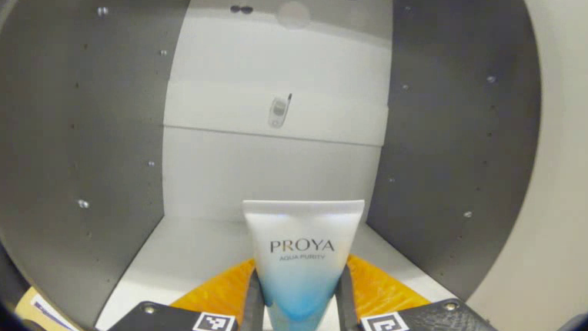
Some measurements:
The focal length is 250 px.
Depth estimate for the spot at pixel (312, 315), please. -> 10.7 centimetres.
From where this photo was taken, how far away is the spot at pixel (198, 202)? -> 40.2 centimetres.
is the spot at pixel (213, 201) nearer to camera compared to the spot at pixel (465, 288)
(yes/no) -> No.
Figure out whether the spot at pixel (389, 5) or the spot at pixel (112, 197) is nearer the camera. -> The spot at pixel (112, 197).
In this picture, how far from the camera is the spot at pixel (342, 45)? -> 37.8 centimetres.
In the actual world, the spot at pixel (312, 315) is how far from the spot at pixel (213, 201)? -> 33.3 centimetres.
